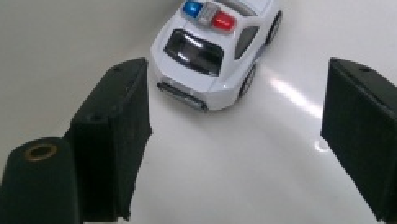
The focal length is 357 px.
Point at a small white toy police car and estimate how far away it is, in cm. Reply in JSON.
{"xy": [216, 41], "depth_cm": 13.1}
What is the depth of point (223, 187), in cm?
14.8
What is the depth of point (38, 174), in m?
0.060
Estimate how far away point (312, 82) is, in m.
0.156
